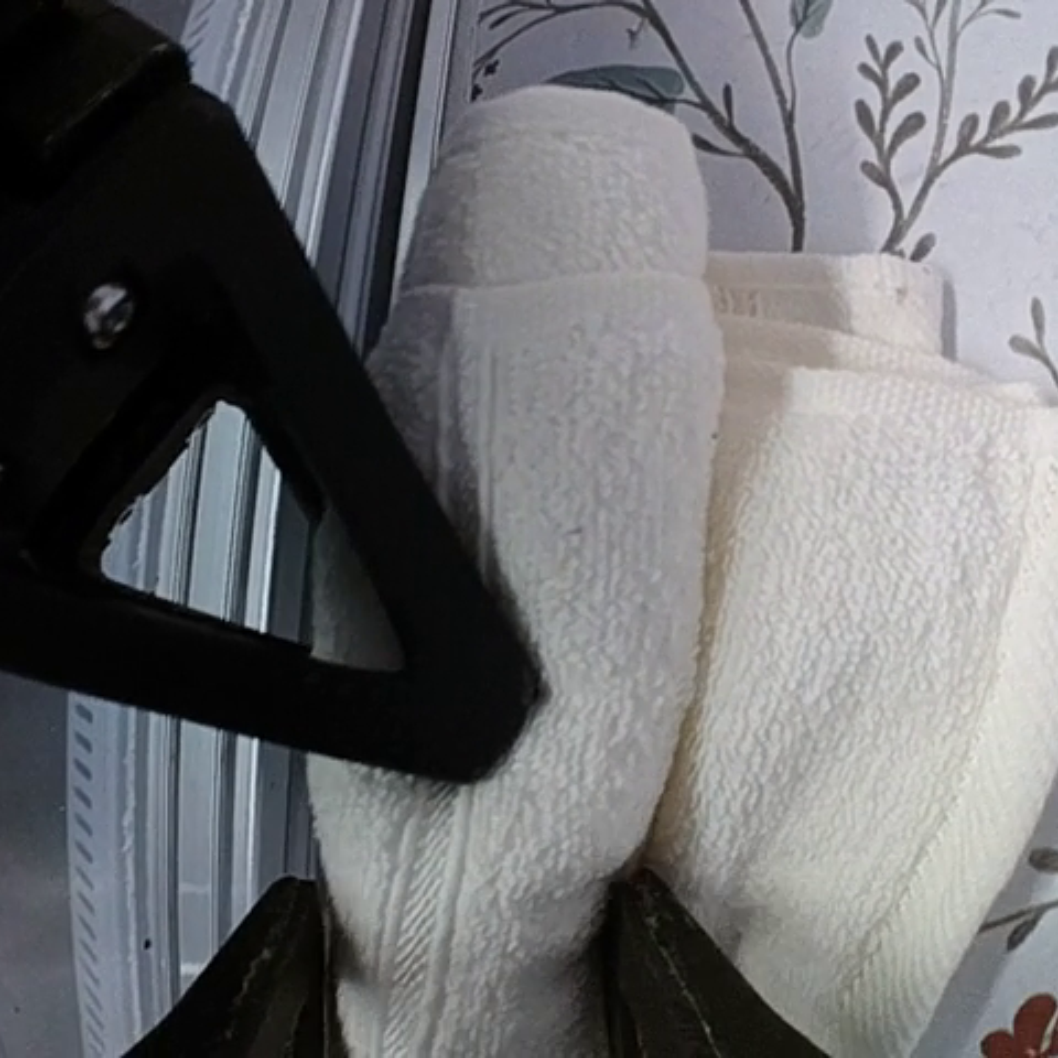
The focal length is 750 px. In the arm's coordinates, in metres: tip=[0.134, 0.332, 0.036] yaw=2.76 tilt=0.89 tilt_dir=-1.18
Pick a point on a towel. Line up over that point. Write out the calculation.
Towel: pixel (913, 567)
Where the gripper would land: (463, 907)
Gap right in the image ~ 0.056 m
Gap up in the image ~ 0.042 m
Image right, in the arm's axes = (cos(yaw), sin(yaw)) = (cos(2.76), sin(2.76)) = (-0.928, 0.372)
Image up, in the arm's axes = (-sin(yaw), cos(yaw)) = (-0.372, -0.928)
Move = gap right * image right + gap up * image up = 0.056 * (-0.928, 0.372) + 0.042 * (-0.372, -0.928) = (-0.068, -0.018) m
Target = tip + move = (0.134, 0.332) + (-0.068, -0.018) = (0.066, 0.314) m
Length of the move = sqrt((-0.068)**2 + (-0.018)**2) = 0.070 m
Lined up before the move (within 0.02 m)? 0.070 >= 0.02, so no
